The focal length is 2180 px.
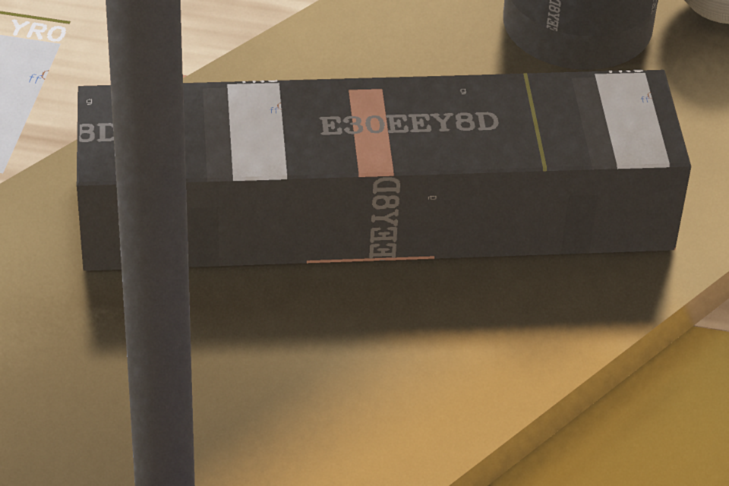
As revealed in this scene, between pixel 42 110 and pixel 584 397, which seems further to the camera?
pixel 42 110

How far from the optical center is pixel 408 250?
0.680 m

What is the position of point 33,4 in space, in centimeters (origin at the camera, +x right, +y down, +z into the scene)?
(-12.0, -8.7, 79.1)

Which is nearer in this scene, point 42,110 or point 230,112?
point 230,112

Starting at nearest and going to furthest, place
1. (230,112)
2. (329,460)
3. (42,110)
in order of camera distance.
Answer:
(329,460) < (230,112) < (42,110)

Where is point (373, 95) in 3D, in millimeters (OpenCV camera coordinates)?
(3, -46, 682)

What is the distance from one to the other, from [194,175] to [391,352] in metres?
0.079

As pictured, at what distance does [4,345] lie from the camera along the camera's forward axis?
2.140 ft

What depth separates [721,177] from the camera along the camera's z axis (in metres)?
0.716

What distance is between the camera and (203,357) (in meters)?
0.652

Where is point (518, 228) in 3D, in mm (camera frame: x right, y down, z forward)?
(48, -5, 677)

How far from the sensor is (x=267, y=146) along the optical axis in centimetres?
66.3

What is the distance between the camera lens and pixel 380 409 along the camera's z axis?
2.099ft

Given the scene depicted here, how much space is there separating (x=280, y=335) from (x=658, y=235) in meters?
0.124

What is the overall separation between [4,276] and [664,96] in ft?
0.701

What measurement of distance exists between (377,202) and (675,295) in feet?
0.322

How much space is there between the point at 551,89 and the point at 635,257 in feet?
0.195

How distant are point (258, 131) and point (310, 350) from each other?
0.069 metres

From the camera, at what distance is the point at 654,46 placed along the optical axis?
76.3cm

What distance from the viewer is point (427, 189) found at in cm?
66.2

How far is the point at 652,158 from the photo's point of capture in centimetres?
66.6

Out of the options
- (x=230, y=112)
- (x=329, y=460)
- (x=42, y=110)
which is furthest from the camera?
(x=42, y=110)
